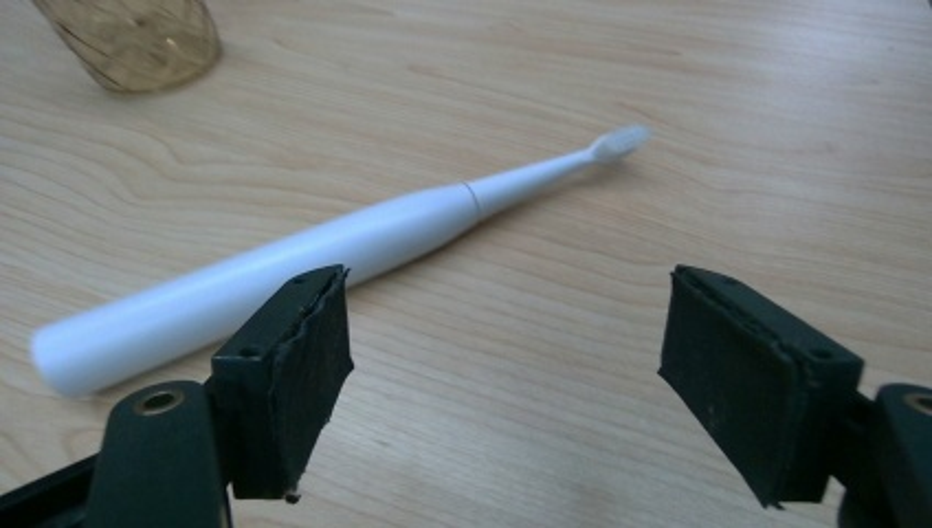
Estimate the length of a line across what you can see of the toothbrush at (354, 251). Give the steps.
Actual size ≈ 23.5 cm
Edges: (38, 370), (641, 144)
Apparent size = √((641 − 38)² + (370 − 144)²) = 644 px
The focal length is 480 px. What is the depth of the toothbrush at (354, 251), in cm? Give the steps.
Distance = focal length × actual size ÷ apparent size = 480 × 23.5 ÷ 644 = 17.5 cm
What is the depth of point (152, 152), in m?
0.231
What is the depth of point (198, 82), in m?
0.266
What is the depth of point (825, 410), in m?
0.065
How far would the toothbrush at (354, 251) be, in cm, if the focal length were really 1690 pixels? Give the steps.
Distance = focal length × actual size ÷ apparent size = 1690 × 23.5 ÷ 644 = 61.7 cm
